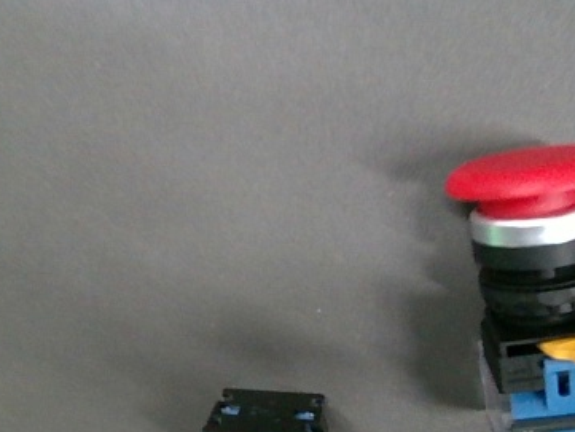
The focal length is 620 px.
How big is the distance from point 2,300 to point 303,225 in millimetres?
102

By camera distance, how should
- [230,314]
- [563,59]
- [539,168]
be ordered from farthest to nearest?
[230,314] → [563,59] → [539,168]

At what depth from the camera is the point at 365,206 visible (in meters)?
0.175

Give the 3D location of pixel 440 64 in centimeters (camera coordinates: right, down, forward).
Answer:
(3.9, -3.9, 16.6)

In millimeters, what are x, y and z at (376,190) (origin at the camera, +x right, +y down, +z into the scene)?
(25, -7, 174)

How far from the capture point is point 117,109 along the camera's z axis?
178mm

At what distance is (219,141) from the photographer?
0.578 feet

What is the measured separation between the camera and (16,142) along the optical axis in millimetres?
184

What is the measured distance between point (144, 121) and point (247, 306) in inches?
2.43

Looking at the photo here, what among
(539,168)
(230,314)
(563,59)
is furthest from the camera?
(230,314)

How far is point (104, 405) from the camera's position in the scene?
0.198m

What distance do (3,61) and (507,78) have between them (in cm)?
14.0

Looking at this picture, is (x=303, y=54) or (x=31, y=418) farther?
(x=31, y=418)

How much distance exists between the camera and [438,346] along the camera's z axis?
0.590 ft

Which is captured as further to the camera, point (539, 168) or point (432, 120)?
point (432, 120)

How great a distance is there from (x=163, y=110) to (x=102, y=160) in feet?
0.078

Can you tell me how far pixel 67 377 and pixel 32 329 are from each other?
20mm

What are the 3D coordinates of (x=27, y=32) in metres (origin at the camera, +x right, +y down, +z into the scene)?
(-0.074, -0.052, 0.177)

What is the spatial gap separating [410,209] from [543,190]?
43 mm

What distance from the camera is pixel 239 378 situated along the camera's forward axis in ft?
0.623

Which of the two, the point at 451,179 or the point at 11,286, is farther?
the point at 11,286

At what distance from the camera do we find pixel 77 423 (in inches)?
7.91

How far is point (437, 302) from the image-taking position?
17.7cm
